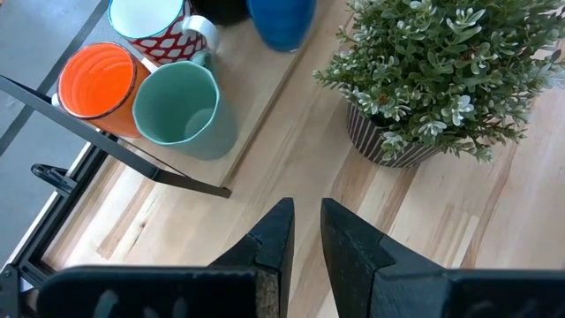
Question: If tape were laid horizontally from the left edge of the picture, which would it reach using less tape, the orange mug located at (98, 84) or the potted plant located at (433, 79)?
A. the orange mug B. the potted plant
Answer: A

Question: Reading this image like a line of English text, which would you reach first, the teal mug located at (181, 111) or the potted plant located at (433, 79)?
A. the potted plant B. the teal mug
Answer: B

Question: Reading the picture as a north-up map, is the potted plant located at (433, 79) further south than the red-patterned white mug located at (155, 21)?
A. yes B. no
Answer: A

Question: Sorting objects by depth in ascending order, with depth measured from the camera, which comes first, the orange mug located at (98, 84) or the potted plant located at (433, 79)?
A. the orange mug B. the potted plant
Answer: B

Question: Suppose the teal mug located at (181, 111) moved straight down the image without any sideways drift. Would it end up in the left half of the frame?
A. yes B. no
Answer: A

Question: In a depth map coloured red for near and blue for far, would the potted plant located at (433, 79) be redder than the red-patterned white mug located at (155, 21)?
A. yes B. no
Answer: A

